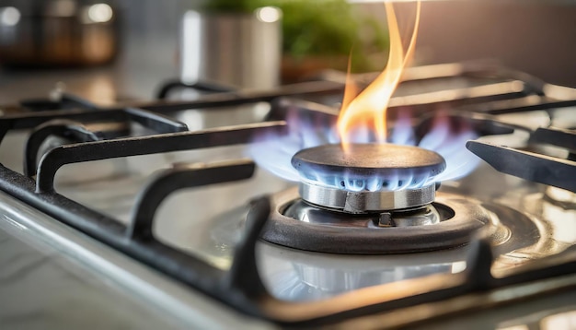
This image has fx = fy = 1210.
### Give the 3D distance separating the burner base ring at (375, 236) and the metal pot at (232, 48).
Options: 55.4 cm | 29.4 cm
55.4 cm

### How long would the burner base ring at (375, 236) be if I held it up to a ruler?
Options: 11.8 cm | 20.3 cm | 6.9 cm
11.8 cm

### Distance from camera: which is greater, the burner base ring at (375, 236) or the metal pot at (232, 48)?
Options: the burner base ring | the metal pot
the metal pot

